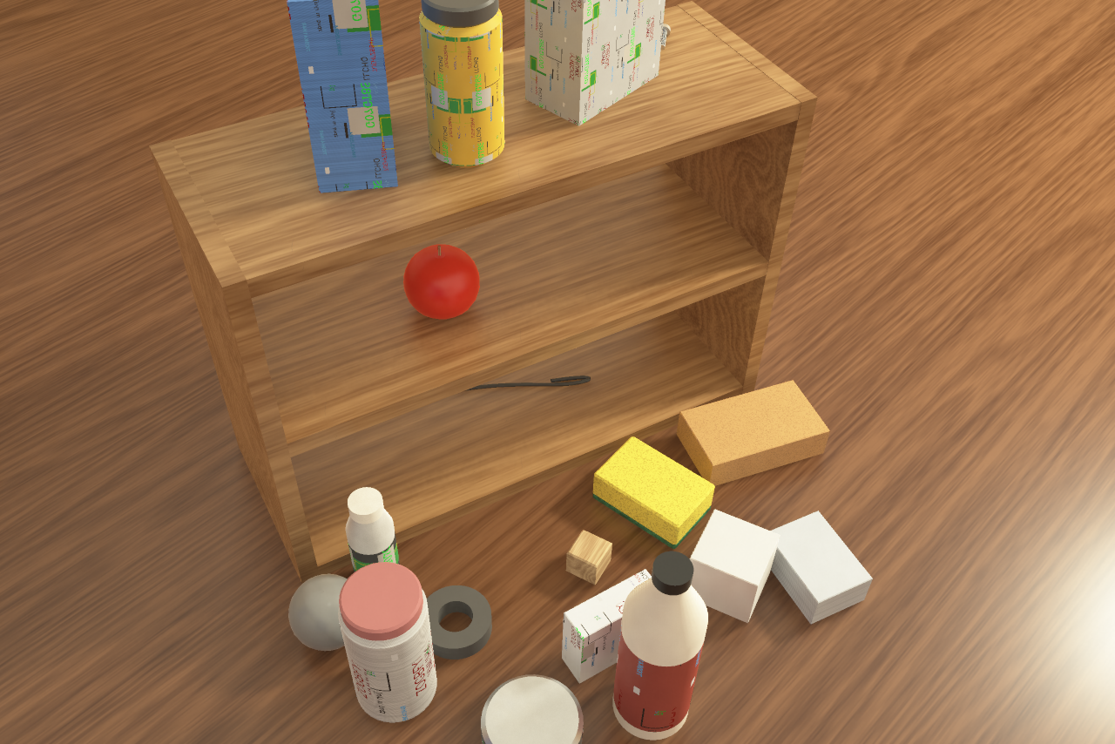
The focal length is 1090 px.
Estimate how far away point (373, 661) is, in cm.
85.4
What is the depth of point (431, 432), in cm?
113.8
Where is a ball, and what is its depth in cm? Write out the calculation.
Pixel: (318, 612)
Edges: (316, 649), (318, 575)
Size in pixels = sqrt((318 - 316)**2 + (649 - 575)**2) = 74 px
Physical size ~ 6.3 cm
Depth = focal length * physical size / size in pixels = 1090 * 6.3 / 74 = 92.8 cm
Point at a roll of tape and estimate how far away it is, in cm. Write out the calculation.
Pixel: (466, 637)
Edges: (456, 586), (465, 656)
Size in pixels = sqrt((465 - 456)**2 + (656 - 586)**2) = 71 px
Physical size ~ 6.7 cm
Depth = focal length * physical size / size in pixels = 1090 * 6.7 / 71 = 102.9 cm
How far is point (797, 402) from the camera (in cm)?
115.0
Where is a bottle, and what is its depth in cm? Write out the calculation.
Pixel: (659, 650)
Edges: (620, 640), (701, 650)
Size in pixels = sqrt((701 - 620)**2 + (650 - 640)**2) = 82 px
Physical size ~ 6.3 cm
Depth = focal length * physical size / size in pixels = 1090 * 6.3 / 82 = 83.7 cm
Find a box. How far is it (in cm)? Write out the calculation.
Pixel: (818, 568)
Edges: (785, 524), (845, 607)
Size in pixels = sqrt((845 - 785)**2 + (607 - 524)**2) = 102 px
Physical size ~ 9.3 cm
Depth = focal length * physical size / size in pixels = 1090 * 9.3 / 102 = 99.4 cm
